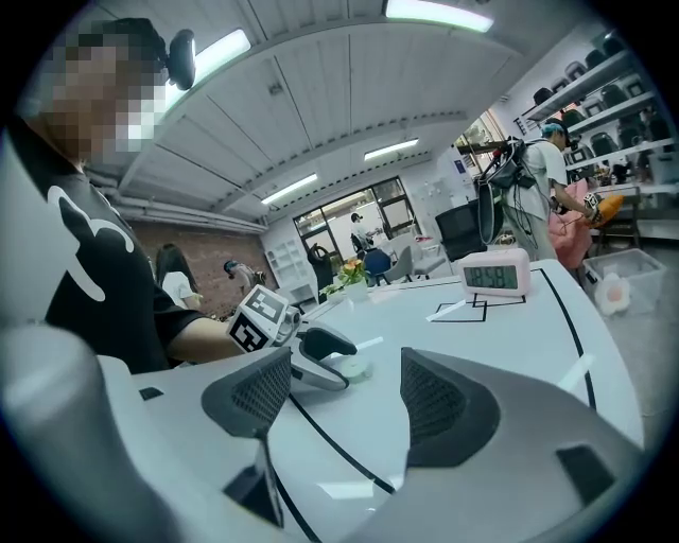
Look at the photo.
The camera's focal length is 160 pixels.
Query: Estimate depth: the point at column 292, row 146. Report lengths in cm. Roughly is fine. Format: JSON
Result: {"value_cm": 215}
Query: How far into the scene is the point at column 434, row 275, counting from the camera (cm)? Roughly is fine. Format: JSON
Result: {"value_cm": 243}
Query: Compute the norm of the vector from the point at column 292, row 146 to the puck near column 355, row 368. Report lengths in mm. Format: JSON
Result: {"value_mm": 2982}
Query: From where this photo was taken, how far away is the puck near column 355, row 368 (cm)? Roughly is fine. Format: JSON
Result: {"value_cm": 23}
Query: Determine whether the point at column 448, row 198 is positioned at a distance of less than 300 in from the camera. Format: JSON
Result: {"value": true}
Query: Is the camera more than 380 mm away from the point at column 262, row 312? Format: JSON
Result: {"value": false}
